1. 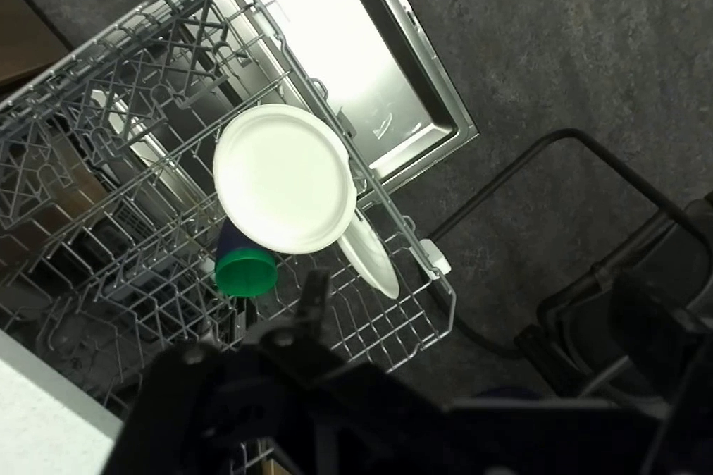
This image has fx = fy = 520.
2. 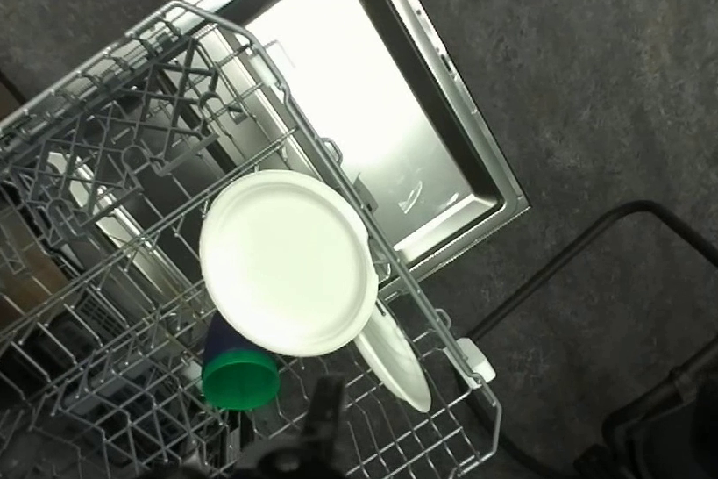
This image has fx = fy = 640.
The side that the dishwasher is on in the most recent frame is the left.
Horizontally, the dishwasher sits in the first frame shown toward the left.
